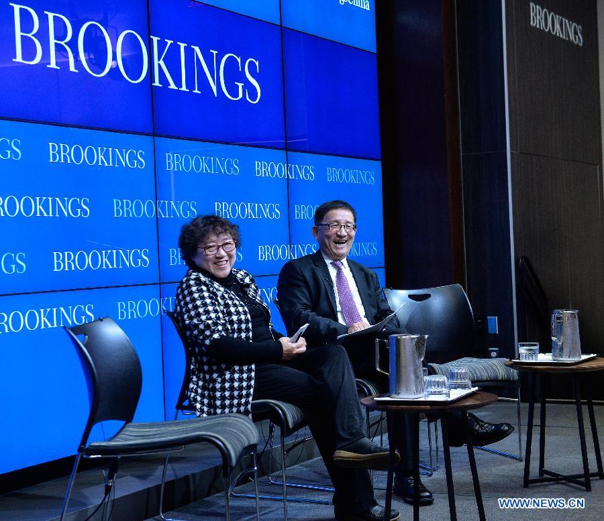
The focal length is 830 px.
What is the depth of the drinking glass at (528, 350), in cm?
363.9
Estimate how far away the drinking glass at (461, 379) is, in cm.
279.5
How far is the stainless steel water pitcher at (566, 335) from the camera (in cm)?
362.9
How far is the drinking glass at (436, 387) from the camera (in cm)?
269.9
